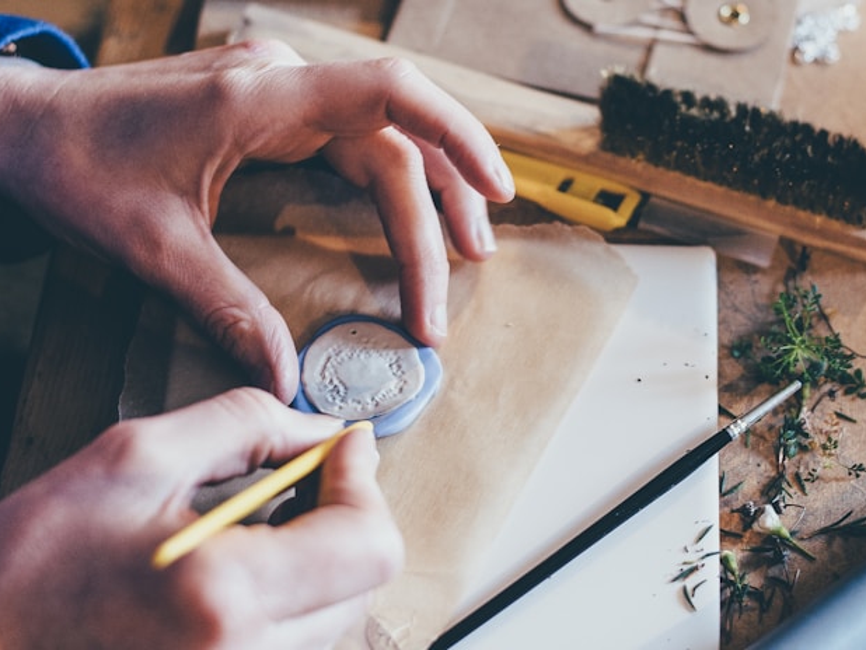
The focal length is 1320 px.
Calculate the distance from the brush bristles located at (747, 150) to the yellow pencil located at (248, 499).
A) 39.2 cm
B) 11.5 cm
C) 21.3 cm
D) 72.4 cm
C

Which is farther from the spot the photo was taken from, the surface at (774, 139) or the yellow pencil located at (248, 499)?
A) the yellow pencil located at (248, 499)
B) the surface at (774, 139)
B

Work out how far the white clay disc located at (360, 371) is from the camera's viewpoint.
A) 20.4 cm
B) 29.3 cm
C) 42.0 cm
C

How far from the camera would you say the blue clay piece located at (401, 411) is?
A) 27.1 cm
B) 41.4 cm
B

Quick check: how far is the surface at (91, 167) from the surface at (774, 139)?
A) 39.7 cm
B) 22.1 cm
B

